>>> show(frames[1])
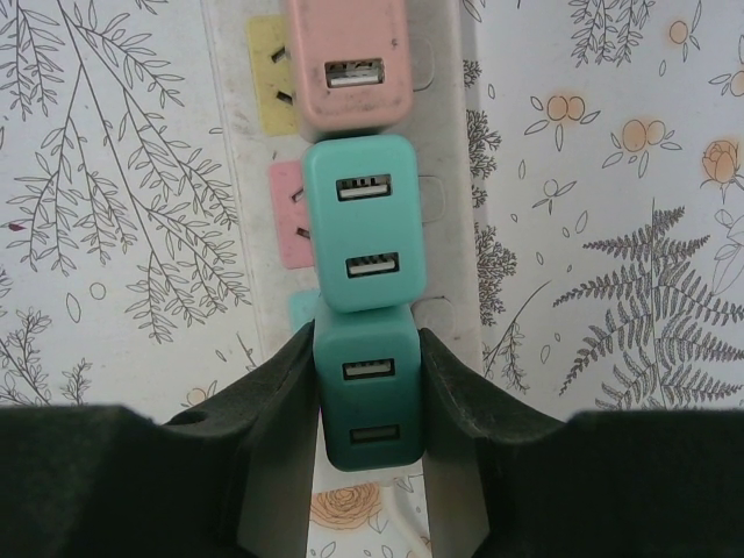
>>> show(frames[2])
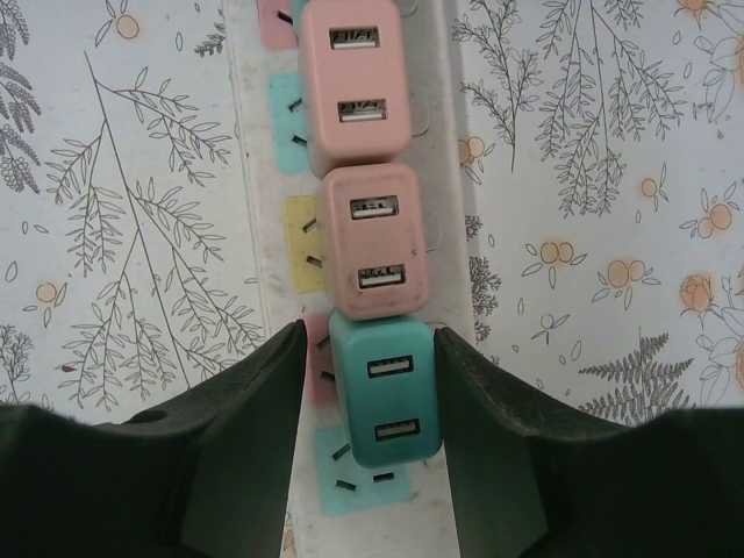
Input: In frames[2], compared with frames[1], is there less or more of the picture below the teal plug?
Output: Less.
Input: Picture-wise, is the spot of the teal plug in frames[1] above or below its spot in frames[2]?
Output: Above.
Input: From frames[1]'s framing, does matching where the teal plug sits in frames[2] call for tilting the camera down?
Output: No.
